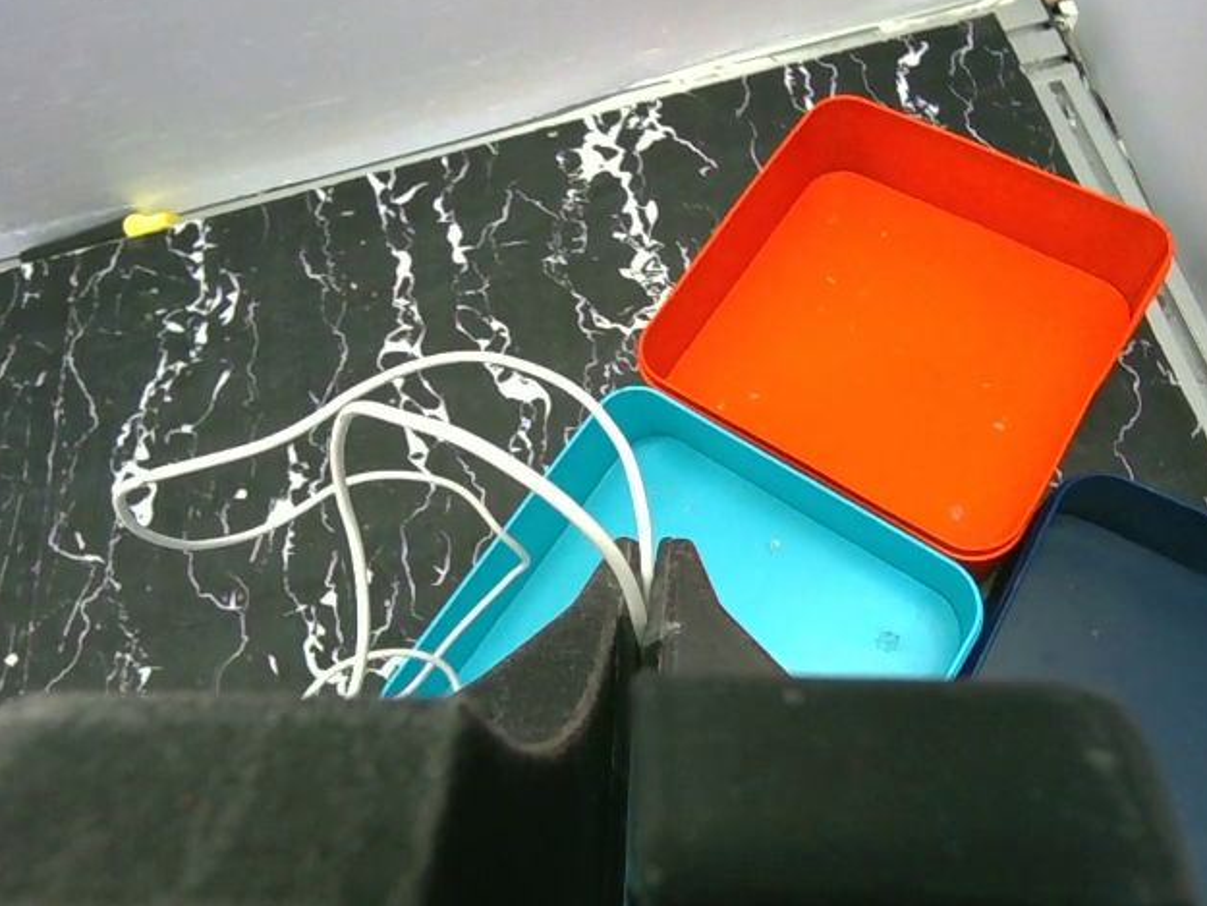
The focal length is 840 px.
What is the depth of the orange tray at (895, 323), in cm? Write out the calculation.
True size ≈ 19.4 cm
Opposite edges: (733, 208), (1086, 404)
Size in the image = sqrt((1086 - 733)^2 + (404 - 208)^2) = 404 px
Depth = focal length * true size / size in the image = 840 * 19.4 / 404 = 40.3 cm
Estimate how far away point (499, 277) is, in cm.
47.2
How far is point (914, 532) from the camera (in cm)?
33.7
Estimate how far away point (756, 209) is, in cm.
41.7
